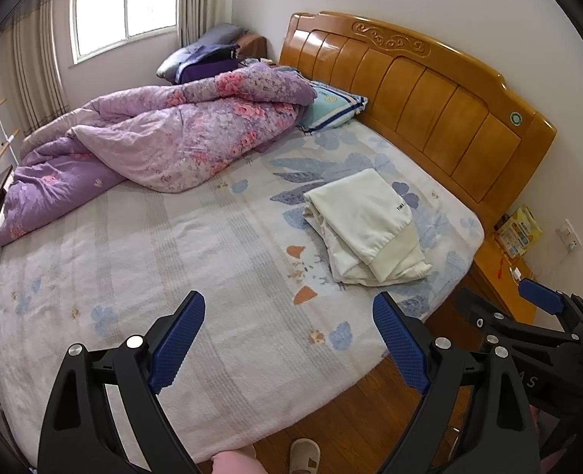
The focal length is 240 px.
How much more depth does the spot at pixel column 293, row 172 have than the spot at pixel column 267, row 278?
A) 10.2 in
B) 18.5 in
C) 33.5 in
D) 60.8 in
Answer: A
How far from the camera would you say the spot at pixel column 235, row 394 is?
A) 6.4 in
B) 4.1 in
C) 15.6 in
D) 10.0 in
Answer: C
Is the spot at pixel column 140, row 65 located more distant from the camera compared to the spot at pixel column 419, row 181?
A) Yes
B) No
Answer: A
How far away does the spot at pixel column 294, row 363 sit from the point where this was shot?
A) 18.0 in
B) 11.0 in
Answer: A
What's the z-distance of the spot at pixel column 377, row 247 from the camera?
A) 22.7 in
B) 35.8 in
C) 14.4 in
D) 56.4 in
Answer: A
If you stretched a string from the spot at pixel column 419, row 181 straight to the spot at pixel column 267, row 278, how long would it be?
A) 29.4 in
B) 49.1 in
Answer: A
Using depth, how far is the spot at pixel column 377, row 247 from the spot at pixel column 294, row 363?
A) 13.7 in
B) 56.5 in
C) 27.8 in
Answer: A
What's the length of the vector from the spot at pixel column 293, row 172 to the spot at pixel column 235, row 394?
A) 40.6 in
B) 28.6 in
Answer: B
